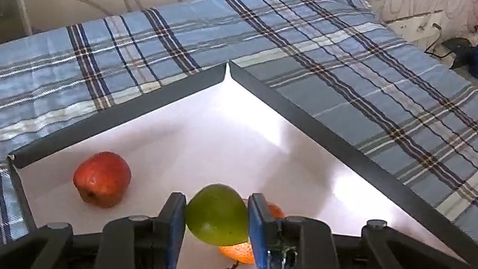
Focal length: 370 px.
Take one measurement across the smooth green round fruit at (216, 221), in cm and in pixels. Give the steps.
True size ≈ 2.5 cm
Endpoints: (216, 183), (216, 246)
Apparent size = 246 - 183 = 63 px
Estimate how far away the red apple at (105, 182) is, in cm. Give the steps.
True size ≈ 3.3 cm
Endpoints: (89, 157), (119, 203)
Apparent size = √((119 - 89)² + (203 - 157)²) = 55 px
Distance = focal length · true size / apparent size = 370 · 3.3 / 55 = 22.2 cm
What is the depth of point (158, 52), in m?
0.356
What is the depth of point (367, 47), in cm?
37.2
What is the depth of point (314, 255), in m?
0.082
